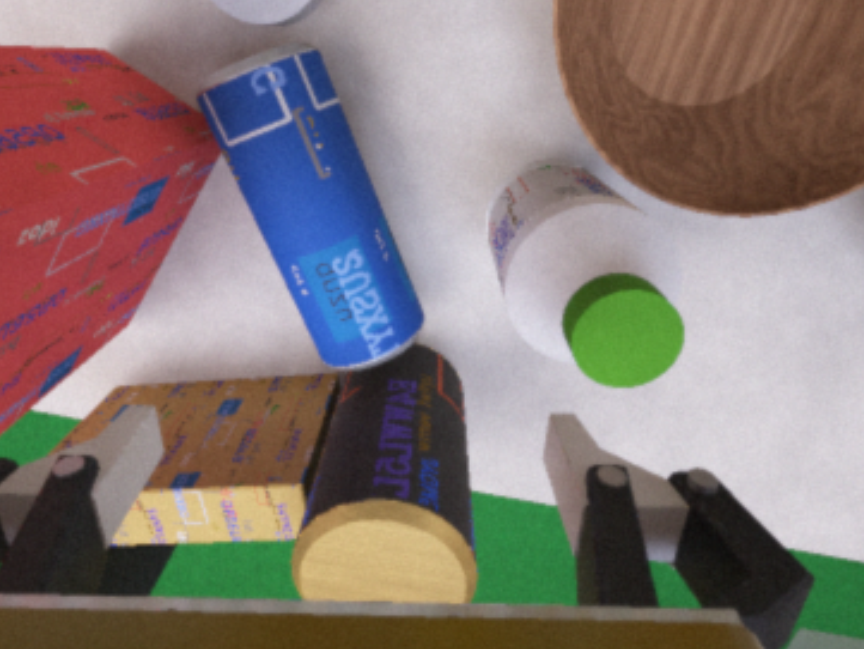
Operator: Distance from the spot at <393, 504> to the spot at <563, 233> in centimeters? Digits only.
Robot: 10
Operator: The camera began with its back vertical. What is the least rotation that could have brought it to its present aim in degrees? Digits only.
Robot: 64
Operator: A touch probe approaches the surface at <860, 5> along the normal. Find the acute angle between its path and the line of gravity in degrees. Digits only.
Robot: 55
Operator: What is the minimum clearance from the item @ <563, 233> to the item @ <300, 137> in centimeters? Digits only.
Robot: 4
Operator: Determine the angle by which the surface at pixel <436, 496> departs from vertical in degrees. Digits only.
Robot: 0
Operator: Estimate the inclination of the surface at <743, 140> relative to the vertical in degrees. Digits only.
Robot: 34
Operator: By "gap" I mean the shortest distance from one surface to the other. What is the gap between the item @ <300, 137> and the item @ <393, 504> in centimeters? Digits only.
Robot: 1
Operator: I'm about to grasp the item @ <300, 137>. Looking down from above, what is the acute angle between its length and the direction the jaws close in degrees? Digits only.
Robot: 68
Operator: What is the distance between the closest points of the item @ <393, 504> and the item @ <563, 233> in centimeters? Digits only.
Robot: 6
